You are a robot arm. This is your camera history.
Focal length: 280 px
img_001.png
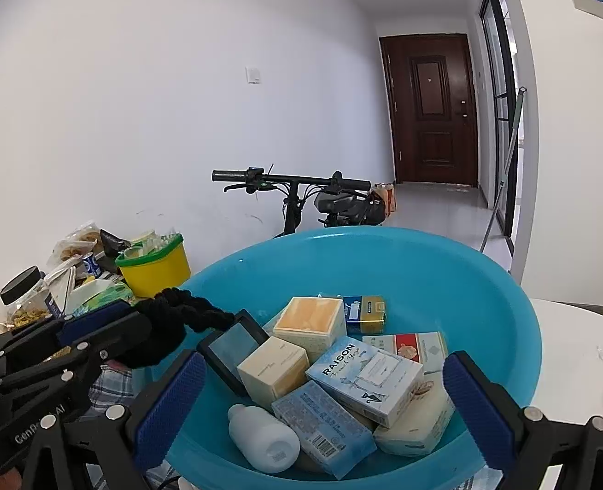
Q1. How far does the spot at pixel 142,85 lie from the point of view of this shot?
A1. approx. 27.7 inches

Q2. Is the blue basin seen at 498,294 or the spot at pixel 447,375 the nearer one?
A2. the spot at pixel 447,375

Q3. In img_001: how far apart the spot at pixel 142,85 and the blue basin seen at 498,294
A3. approx. 40.3 inches

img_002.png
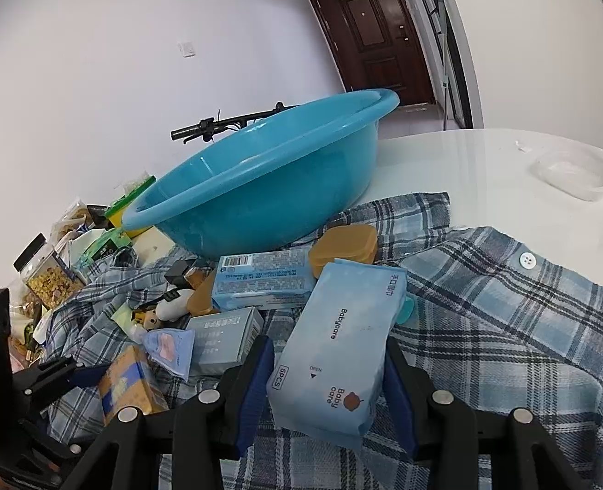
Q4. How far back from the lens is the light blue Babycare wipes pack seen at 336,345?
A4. approx. 4.1 inches

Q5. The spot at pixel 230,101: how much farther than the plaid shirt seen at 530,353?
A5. approx. 52.2 inches

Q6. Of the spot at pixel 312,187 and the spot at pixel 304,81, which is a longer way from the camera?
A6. the spot at pixel 304,81

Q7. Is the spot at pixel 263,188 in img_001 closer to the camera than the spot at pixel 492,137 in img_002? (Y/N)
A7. N

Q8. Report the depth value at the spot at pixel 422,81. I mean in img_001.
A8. approx. 121.1 inches

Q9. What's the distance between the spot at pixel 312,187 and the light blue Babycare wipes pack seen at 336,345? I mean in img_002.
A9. approx. 5.8 inches

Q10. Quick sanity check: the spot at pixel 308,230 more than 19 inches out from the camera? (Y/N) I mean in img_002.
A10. N

